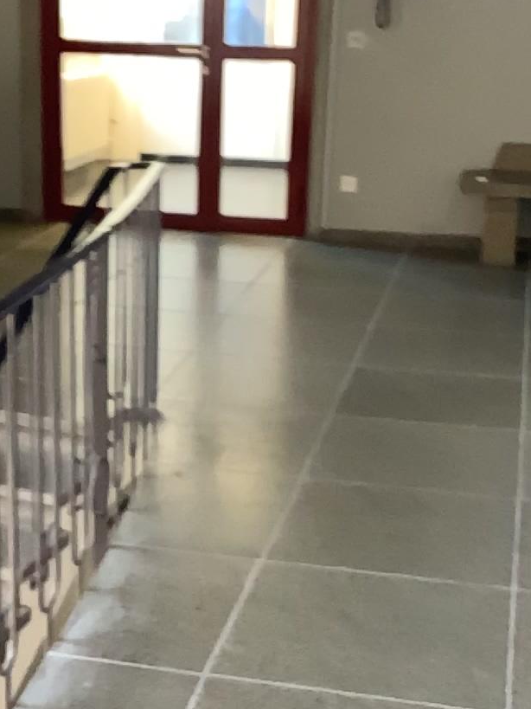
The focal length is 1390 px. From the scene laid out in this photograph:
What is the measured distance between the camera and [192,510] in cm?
419

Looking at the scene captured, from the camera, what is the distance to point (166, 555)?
3.85 meters

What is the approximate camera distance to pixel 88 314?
4.01 meters

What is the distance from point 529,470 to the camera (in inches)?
181

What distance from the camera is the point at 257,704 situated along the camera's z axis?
10.1 ft

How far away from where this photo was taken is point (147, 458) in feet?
15.2

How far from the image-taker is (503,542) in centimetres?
400

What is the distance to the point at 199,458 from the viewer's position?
15.2 feet
